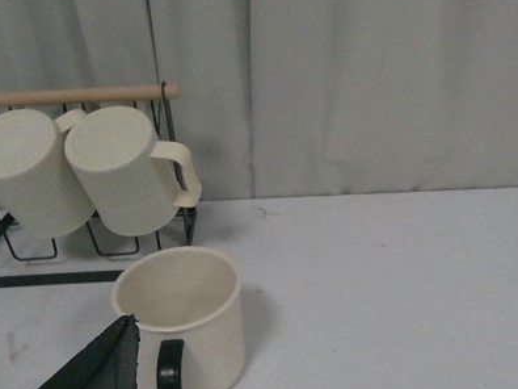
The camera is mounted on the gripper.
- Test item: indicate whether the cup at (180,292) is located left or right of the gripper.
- Left.
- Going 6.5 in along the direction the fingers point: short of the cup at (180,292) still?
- Yes.
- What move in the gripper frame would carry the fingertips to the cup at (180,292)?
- Left 3.9 in, then down 8.5 in, then forward 10.4 in.
